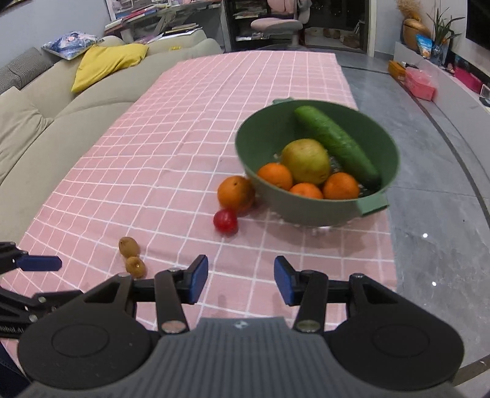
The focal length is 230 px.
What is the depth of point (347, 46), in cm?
235.2
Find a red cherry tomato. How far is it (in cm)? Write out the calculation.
Position in the image: (225, 220)
Edges: (225, 209), (225, 234)
Span in pixels = 234 - 209 = 25 px
Physical span ≈ 3.0 cm
Depth = focal length * physical span / span in pixels = 230 * 3.0 / 25 = 27.6 cm
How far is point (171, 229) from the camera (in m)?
0.292
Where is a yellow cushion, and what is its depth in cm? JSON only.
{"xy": [99, 62], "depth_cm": 94.6}
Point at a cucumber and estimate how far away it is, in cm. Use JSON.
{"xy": [339, 144], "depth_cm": 25.8}
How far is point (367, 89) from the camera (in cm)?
138.0
